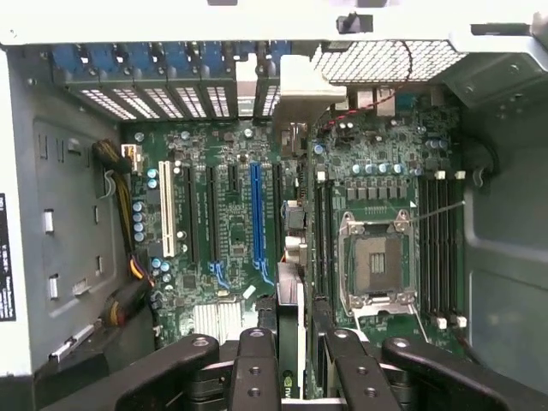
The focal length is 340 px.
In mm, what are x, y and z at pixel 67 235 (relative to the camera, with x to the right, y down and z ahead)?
(-131, 17, 212)

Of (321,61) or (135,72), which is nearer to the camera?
(135,72)

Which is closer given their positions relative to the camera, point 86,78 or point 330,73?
point 86,78

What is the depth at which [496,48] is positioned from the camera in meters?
0.195

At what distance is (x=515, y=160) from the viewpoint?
27.3cm

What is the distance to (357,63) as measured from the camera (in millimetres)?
243

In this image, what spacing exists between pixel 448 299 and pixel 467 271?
1.36 inches

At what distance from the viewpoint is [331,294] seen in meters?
0.324

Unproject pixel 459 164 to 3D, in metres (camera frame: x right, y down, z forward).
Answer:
(0.186, -0.045, 0.335)

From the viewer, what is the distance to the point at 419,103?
0.325m

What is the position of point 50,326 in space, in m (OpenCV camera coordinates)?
(-0.126, 0.066, 0.189)

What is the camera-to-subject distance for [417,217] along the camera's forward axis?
331mm

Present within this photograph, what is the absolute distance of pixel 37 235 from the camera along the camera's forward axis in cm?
18.2

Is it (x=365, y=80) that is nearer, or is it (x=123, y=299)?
(x=123, y=299)

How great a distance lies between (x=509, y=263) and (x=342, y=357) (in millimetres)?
264

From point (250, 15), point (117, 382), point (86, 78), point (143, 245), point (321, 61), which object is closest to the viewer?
point (117, 382)

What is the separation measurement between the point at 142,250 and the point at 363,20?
250mm

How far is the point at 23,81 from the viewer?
0.176m

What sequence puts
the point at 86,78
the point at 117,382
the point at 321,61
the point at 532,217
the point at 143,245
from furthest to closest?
the point at 143,245, the point at 532,217, the point at 321,61, the point at 86,78, the point at 117,382

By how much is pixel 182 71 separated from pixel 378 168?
20.1 cm

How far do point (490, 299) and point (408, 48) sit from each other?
237 mm

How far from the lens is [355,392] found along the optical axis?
74 mm

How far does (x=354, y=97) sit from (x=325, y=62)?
2.94 inches
